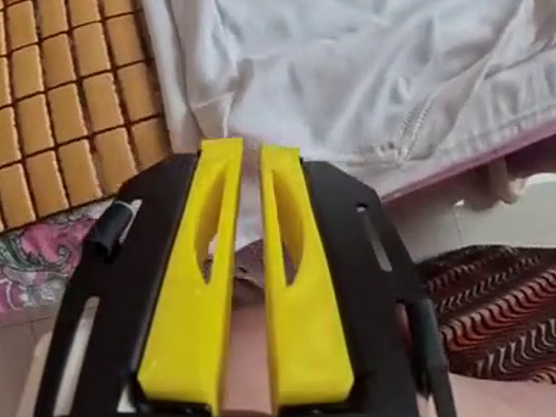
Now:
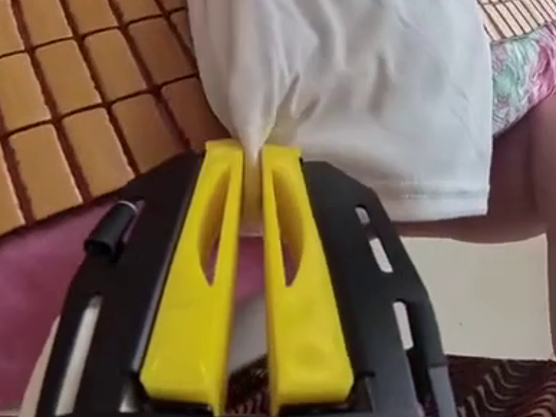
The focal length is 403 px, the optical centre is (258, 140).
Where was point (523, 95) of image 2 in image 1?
out of view
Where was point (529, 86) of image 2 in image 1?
out of view
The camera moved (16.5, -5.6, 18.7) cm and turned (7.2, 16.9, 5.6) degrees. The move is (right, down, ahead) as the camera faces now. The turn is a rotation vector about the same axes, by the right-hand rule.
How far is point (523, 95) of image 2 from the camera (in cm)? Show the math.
Same point in image 1: out of view, so can't triangulate
Depth by eye ≈ 37.0 cm
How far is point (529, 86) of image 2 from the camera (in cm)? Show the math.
Same point in image 1: out of view, so can't triangulate
Depth by eye ≈ 37.8 cm
